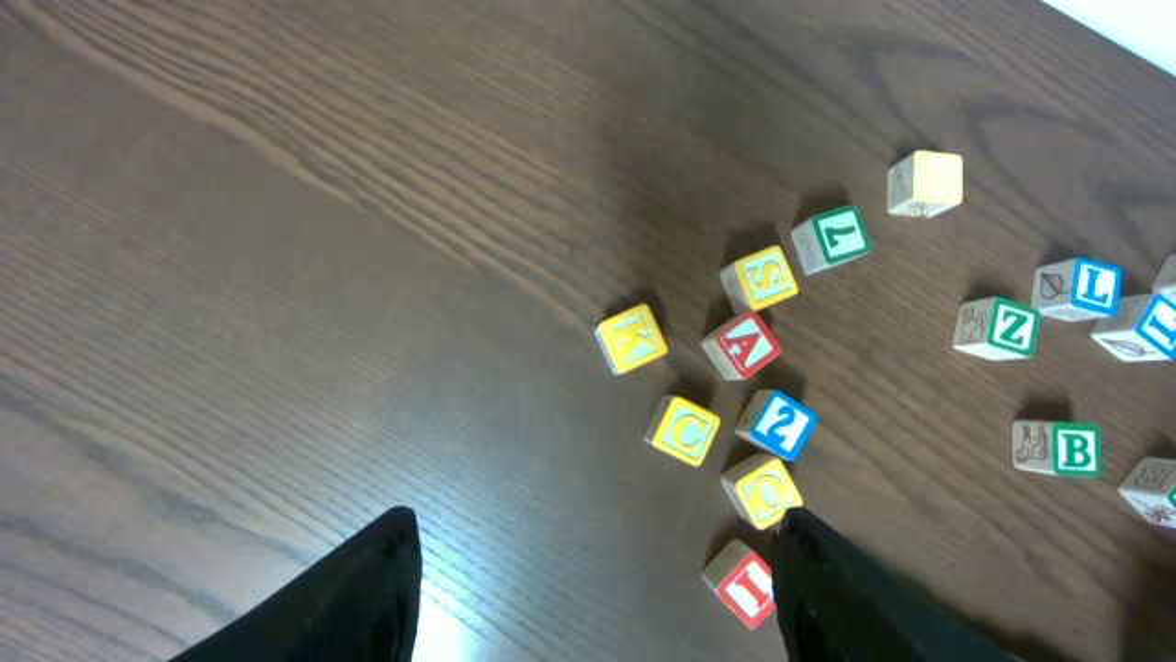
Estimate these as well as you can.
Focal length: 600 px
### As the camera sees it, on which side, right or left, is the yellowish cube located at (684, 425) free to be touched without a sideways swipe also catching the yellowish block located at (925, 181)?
left

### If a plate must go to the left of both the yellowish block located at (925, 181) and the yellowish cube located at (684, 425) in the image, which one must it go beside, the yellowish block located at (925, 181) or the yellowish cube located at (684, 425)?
the yellowish cube

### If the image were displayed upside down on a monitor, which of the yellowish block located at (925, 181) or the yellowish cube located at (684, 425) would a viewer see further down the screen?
the yellowish block

